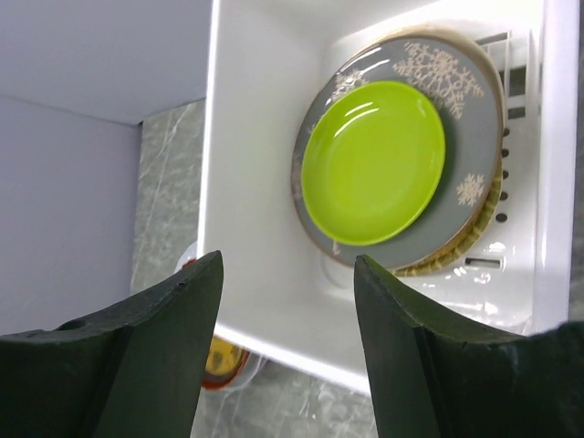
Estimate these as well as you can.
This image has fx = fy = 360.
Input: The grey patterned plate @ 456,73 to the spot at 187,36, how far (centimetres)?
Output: 34.1
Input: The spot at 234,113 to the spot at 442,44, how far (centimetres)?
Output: 19.4
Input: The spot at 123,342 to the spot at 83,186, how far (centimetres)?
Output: 79.4
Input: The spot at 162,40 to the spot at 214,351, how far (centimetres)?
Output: 41.9
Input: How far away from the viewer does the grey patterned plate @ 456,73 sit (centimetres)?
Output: 28.3
